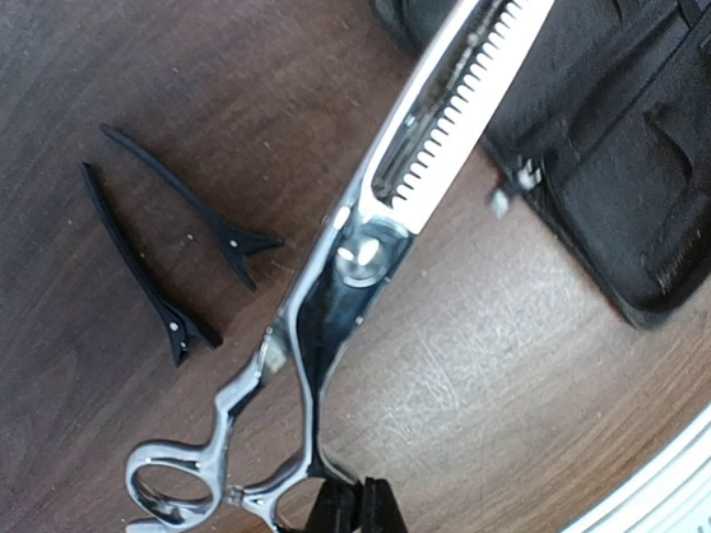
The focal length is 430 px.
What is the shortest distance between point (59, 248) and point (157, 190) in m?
0.071

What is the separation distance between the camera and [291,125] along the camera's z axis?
184 millimetres

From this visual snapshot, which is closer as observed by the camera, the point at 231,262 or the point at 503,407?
the point at 231,262

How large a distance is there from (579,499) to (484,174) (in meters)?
0.197

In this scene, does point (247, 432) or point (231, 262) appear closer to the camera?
point (231, 262)

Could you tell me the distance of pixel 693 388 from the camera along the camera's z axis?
19.6cm

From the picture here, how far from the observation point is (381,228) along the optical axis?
0.071 metres

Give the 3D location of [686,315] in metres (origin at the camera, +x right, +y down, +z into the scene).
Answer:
(0.185, 0.026, 0.190)

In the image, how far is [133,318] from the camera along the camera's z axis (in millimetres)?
199

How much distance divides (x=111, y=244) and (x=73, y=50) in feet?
0.371

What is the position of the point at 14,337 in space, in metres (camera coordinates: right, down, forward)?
(-0.211, 0.042, 0.205)

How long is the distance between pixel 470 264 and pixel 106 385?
0.668ft

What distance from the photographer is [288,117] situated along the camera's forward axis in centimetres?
18.4

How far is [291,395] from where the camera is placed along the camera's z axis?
202 mm

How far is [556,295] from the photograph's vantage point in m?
0.191

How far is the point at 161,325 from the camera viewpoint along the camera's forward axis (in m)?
0.199

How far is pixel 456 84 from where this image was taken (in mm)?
65

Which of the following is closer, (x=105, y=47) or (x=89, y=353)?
(x=105, y=47)

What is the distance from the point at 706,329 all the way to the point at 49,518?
1.514 ft

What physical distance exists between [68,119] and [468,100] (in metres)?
0.217

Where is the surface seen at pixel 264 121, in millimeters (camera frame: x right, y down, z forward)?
(-41, -66, 184)
